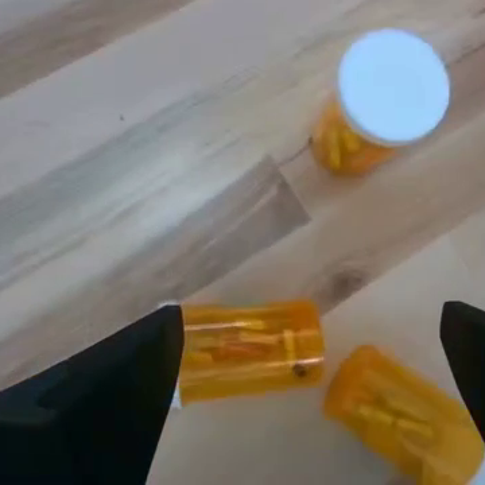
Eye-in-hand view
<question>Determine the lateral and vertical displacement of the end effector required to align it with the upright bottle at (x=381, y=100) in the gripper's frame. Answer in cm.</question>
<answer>3.2 to the right; 5.1 up</answer>
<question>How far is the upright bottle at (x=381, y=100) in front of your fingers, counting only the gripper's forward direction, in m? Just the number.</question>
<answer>0.078</answer>
